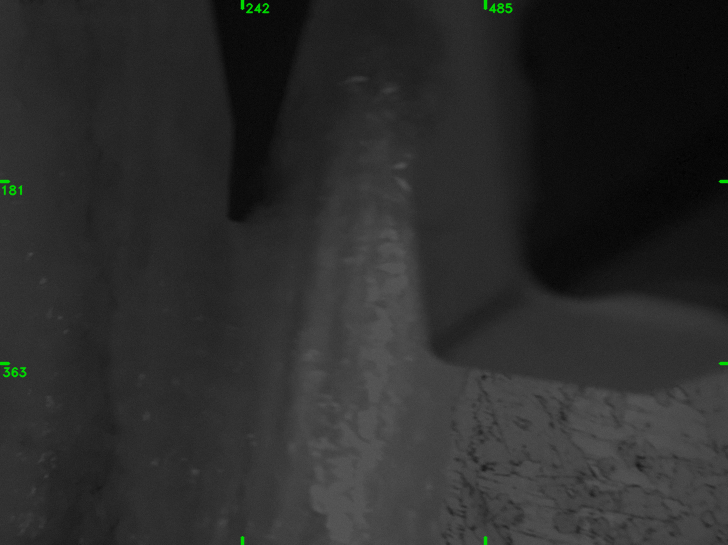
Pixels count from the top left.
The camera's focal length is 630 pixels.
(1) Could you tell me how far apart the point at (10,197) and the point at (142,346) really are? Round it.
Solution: 0.07 meters
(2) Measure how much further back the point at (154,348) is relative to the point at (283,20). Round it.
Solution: 0.07 meters
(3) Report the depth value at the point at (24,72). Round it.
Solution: 0.22 meters
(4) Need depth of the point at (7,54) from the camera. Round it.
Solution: 0.22 meters
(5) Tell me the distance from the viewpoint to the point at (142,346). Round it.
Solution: 0.20 meters
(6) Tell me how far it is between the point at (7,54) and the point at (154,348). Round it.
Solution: 0.12 meters
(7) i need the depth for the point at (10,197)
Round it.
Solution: 0.21 meters
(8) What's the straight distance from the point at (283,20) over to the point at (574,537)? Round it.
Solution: 0.17 meters
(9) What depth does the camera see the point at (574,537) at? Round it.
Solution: 0.21 meters
